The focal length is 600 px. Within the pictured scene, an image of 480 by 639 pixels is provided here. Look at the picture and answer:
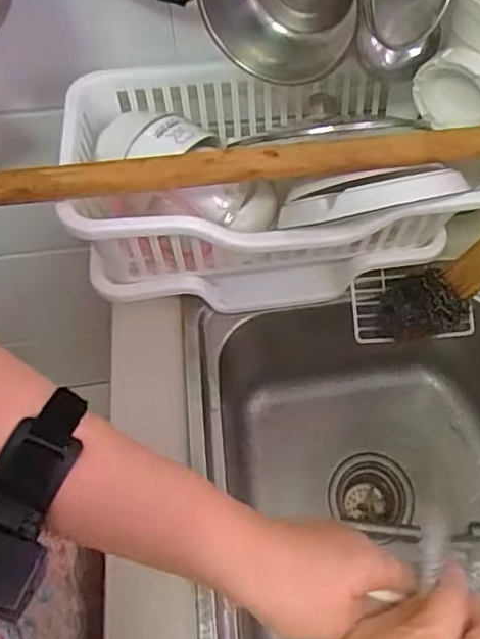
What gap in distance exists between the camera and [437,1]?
511mm

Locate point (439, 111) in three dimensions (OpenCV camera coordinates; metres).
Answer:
(0.217, -0.226, 0.613)

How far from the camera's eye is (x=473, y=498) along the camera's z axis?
812mm

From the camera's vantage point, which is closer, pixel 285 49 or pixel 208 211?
pixel 285 49

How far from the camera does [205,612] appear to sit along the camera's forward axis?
1.914ft

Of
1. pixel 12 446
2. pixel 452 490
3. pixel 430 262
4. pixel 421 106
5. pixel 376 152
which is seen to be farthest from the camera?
pixel 452 490

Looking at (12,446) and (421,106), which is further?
(421,106)

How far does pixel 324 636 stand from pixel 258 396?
0.503 meters

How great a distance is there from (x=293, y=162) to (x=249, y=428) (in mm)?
442

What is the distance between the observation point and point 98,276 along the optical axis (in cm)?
66.9

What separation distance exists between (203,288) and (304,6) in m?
0.321

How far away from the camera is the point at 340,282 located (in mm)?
704

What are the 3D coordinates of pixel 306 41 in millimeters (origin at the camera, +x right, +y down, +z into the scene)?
(64, -272, 553)

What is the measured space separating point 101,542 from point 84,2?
552 millimetres

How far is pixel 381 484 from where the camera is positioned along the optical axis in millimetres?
863

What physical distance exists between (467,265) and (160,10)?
1.443 ft

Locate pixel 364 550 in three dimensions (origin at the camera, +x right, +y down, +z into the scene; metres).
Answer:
(0.077, 0.136, 0.385)

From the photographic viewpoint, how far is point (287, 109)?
0.781 meters

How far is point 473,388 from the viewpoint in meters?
0.844

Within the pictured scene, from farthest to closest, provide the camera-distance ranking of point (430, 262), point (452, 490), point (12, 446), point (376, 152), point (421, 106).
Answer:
point (452, 490) → point (430, 262) → point (421, 106) → point (376, 152) → point (12, 446)

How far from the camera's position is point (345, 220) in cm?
57.0

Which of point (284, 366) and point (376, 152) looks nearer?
point (376, 152)

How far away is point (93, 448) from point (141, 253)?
0.377 meters
